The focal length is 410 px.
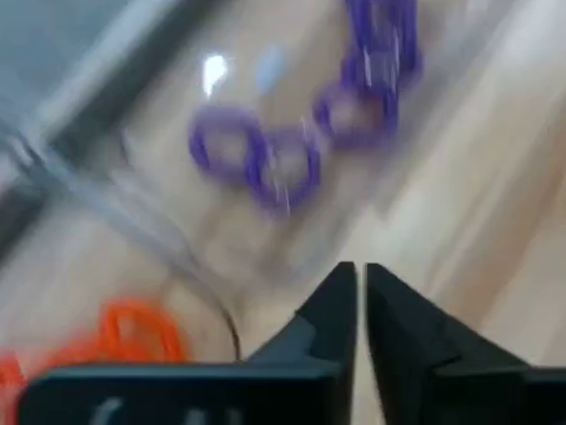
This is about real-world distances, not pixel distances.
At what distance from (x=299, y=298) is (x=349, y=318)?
189mm

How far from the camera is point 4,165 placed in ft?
0.89

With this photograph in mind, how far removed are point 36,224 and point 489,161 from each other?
11.82 inches

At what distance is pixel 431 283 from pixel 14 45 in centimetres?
31.7

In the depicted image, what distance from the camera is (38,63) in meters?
0.28

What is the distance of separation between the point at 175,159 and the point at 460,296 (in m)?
0.21

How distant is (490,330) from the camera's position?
24.9 cm

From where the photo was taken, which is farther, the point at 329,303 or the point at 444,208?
the point at 444,208

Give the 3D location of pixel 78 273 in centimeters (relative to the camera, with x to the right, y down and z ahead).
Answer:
(-12.5, 3.8, 26.5)

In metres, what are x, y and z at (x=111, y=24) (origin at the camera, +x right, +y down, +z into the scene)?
(-0.112, -0.125, 0.282)

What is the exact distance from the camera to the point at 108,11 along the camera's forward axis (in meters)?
0.29

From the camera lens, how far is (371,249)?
26.1 centimetres

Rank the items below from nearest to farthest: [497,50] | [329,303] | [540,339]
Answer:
[329,303], [540,339], [497,50]

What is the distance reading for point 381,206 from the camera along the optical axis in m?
0.27

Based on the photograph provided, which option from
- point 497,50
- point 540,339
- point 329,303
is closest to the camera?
point 329,303

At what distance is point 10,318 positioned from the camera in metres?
0.26

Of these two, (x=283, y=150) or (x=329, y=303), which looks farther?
(x=283, y=150)

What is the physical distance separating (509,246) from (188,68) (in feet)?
0.82

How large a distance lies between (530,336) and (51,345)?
30.1 centimetres

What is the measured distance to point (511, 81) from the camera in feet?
0.91

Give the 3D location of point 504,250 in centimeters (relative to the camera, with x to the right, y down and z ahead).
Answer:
(14.9, 2.6, 25.7)

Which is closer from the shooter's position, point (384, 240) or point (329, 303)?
point (329, 303)

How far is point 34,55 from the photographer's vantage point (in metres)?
0.29
